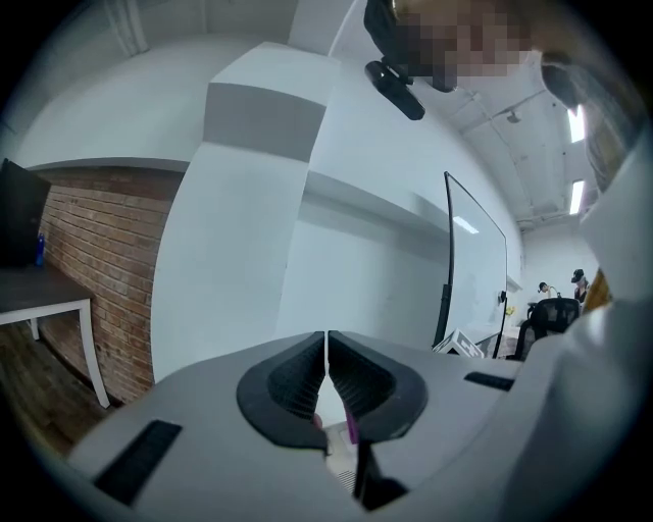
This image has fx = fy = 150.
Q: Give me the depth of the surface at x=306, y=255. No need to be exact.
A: Looking through the camera, the surface at x=306, y=255 is about 663 millimeters away.
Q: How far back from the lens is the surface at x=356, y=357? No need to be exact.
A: By my estimate, the surface at x=356, y=357 is 76 millimeters from the camera.
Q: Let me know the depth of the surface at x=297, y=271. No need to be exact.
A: Measured from the camera, the surface at x=297, y=271 is 647 millimeters away.
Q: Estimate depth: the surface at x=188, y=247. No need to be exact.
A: Seen from the camera, the surface at x=188, y=247 lies at a depth of 363 millimeters.
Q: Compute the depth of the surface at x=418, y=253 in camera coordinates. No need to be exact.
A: Looking through the camera, the surface at x=418, y=253 is about 883 millimeters away.
